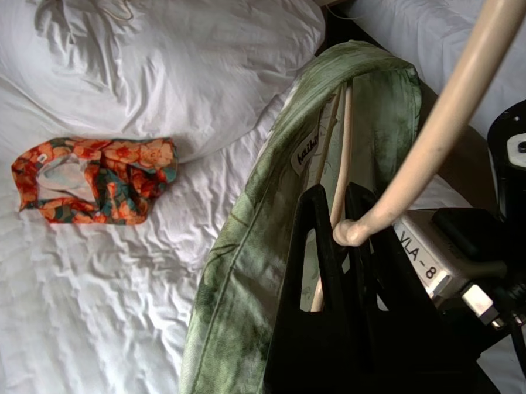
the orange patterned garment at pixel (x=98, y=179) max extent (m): 0.444
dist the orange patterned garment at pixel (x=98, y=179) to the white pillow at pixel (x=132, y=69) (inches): 11.7
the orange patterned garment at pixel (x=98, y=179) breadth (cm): 22.8
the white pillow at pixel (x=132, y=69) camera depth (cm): 96.7
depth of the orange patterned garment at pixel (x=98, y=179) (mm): 966
